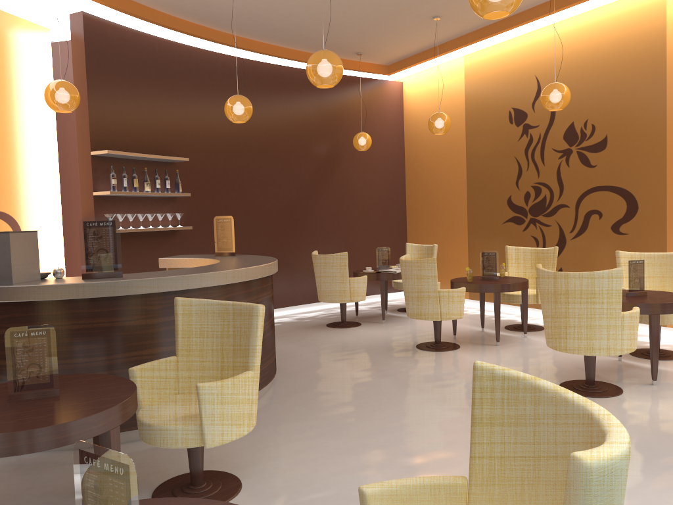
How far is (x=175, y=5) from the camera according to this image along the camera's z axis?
6.83 meters

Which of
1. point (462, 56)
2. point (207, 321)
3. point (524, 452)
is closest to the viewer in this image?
point (524, 452)

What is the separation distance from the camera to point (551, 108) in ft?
19.9

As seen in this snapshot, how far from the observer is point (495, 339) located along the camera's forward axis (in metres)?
6.68

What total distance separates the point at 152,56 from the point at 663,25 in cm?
593

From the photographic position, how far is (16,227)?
21.0ft

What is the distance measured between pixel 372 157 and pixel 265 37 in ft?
9.23

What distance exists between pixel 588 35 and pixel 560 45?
0.40m

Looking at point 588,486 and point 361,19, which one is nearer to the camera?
point 588,486

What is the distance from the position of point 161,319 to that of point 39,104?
4168 millimetres

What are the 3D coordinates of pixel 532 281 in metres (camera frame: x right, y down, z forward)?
(2.52, 0.38, 7.48)

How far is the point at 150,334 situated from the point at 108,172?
3395mm

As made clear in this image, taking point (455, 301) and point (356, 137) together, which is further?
point (356, 137)

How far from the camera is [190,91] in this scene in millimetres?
7745

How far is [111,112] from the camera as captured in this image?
670 centimetres

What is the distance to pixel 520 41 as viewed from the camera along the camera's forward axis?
8045mm

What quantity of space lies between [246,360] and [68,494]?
3.93 ft

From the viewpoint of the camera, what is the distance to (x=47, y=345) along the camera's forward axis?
8.75ft

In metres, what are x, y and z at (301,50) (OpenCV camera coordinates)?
(-0.53, -3.06, 8.81)

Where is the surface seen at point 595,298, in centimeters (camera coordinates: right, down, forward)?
(192, 34, 432)

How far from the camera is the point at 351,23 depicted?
25.2 feet

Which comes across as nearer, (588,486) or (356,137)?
(588,486)

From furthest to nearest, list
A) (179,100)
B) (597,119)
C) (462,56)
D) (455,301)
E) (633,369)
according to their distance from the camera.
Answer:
(462,56)
(179,100)
(597,119)
(455,301)
(633,369)
